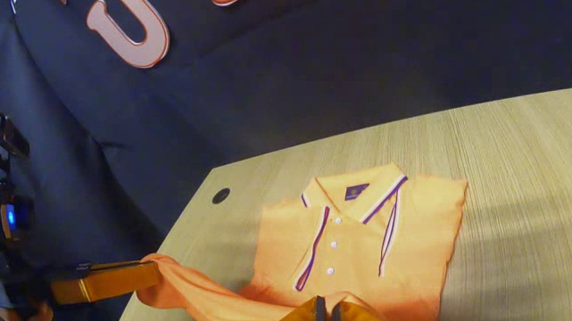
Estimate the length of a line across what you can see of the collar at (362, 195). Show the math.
Physical size ~ 13.8 cm
Endpoints: (308, 206), (396, 189)
Size in the image = sqrt((396 - 308)**2 + (206 - 189)**2) = 90 px
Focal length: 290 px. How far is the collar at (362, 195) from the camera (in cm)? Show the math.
Distance from the camera = focal length * physical size / size in the image = 290 * 13.8 / 90 = 44.5 cm
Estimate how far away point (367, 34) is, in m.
0.406
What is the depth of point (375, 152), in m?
0.511
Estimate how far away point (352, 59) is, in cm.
45.5
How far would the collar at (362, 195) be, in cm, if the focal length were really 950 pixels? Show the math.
Distance from the camera = focal length * physical size / size in the image = 950 * 13.8 / 90 = 145.7 cm
